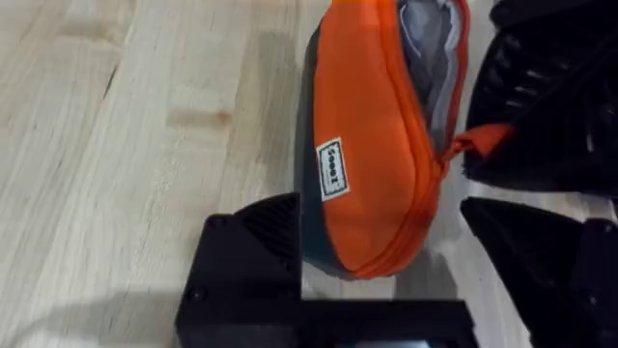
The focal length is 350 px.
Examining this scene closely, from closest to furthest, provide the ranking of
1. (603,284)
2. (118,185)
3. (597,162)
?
(597,162), (603,284), (118,185)

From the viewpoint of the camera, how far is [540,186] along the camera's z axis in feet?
0.426

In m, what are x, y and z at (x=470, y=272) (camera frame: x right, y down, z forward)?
(0.125, 0.072, 0.268)

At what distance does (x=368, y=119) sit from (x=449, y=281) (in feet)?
0.472

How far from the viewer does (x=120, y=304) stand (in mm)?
205

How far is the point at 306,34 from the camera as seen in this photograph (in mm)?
325

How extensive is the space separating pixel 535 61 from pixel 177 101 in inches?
8.96

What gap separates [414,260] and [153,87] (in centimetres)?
23.5

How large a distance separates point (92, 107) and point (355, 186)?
19.3 cm

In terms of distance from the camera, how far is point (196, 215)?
0.774ft

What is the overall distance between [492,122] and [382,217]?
0.070m

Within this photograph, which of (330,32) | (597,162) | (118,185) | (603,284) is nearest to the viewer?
(597,162)

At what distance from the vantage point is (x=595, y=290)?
0.458ft

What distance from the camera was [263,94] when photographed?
28.7 centimetres

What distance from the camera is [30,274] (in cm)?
20.1

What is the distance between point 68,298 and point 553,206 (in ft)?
1.238

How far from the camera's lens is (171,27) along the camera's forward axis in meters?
0.291

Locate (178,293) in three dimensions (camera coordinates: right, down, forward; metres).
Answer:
(-0.078, 0.070, 0.215)

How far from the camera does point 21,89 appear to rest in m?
0.242

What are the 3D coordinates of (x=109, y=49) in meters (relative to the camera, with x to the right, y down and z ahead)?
(-0.151, -0.098, 0.270)

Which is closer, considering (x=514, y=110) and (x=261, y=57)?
(x=514, y=110)

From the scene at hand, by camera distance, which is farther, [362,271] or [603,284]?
[362,271]

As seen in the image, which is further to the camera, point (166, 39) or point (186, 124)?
point (166, 39)
